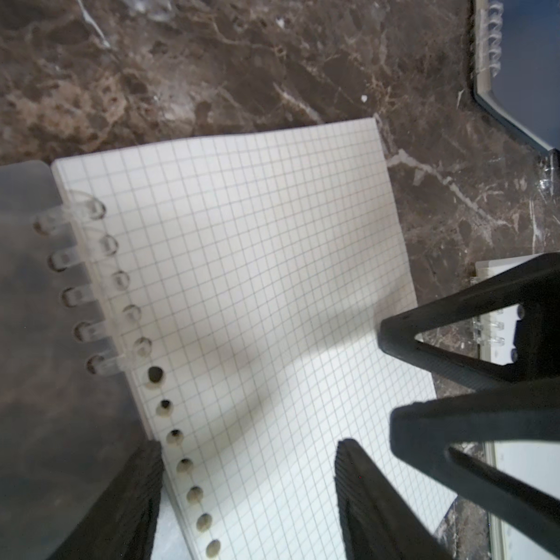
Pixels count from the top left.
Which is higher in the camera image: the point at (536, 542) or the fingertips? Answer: the fingertips
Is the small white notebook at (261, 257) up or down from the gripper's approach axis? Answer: up
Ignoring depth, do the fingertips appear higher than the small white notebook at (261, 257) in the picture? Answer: no
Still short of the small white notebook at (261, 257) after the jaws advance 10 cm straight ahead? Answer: no
